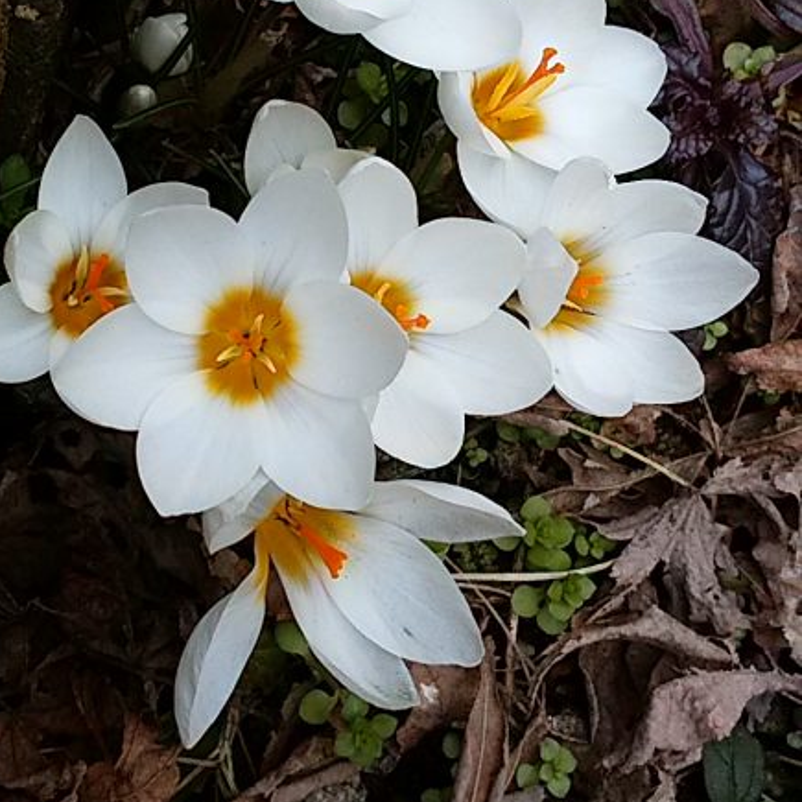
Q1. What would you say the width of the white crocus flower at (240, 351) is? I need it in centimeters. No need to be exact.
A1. 5 cm

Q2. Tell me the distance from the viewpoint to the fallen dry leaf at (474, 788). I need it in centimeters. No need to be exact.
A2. 44 cm

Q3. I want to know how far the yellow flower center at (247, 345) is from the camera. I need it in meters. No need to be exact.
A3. 0.34 m

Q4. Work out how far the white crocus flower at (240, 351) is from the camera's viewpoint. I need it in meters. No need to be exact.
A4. 0.33 m

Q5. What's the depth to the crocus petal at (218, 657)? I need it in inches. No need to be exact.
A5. 14 in

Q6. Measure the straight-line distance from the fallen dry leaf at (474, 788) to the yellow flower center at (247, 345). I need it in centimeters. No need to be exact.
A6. 14 cm

